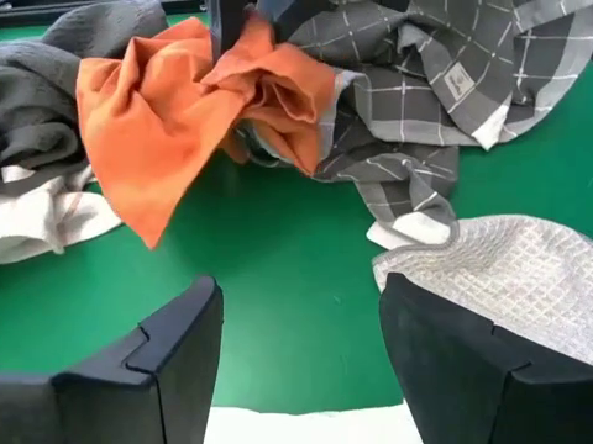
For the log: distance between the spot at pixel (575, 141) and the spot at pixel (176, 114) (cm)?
34.1cm

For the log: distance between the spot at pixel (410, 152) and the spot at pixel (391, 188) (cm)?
4.2cm

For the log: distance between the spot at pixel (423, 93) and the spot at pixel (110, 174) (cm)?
27.3cm

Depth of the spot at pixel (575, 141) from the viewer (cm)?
36.9cm

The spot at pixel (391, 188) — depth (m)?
0.342m

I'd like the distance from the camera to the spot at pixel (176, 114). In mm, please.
246mm

